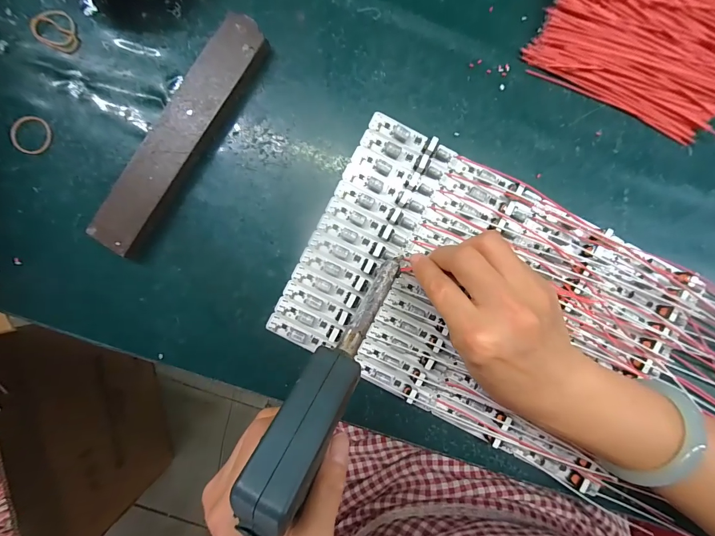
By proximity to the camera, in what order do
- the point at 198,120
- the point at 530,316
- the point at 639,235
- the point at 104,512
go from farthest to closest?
the point at 104,512, the point at 639,235, the point at 198,120, the point at 530,316

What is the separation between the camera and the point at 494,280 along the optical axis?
0.20 meters

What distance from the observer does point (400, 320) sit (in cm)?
26.7

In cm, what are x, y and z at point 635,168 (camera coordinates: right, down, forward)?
(22.1, -7.9, 27.0)

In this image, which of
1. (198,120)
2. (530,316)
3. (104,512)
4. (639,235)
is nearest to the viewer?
(530,316)

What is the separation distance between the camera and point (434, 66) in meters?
0.27

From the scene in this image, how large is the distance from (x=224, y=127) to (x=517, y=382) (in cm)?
27.5

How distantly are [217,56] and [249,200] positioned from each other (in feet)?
0.35

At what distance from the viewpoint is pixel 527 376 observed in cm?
19.3

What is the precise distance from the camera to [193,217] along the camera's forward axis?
0.27 m

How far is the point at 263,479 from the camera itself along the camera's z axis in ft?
0.46

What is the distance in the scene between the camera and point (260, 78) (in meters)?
0.27

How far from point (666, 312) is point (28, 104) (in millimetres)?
519

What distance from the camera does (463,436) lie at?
269 millimetres

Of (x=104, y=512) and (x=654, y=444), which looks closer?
(x=654, y=444)

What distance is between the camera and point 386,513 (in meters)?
0.31

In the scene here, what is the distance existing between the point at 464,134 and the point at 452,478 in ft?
1.02

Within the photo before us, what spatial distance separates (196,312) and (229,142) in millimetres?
137

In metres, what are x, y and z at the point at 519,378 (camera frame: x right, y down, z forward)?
(0.094, 0.064, 0.193)

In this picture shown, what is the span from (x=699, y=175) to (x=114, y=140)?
0.47 m

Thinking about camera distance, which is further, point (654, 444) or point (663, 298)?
point (663, 298)

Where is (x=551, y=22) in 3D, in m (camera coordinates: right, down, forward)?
(0.146, -0.185, 0.259)
